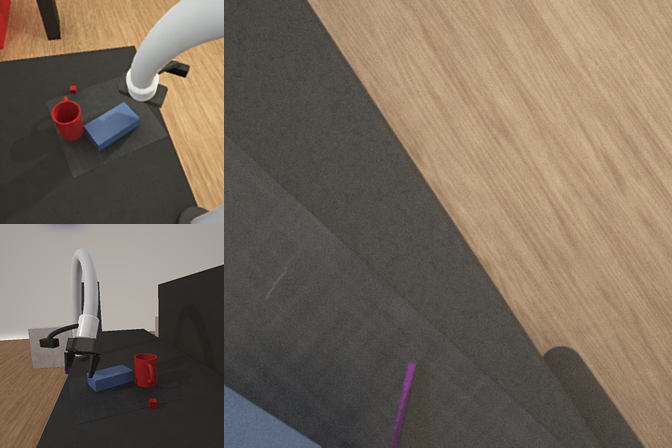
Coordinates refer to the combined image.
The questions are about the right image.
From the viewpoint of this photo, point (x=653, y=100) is seven hundred nineteen millimetres away.
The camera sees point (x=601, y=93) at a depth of seven hundred thirty millimetres.
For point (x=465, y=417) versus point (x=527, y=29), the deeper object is point (x=527, y=29).
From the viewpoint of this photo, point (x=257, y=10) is one hundred forty-eight millimetres away.
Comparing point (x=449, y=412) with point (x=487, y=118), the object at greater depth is point (x=487, y=118).
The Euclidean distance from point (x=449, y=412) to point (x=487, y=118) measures six hundred eighty-one millimetres.
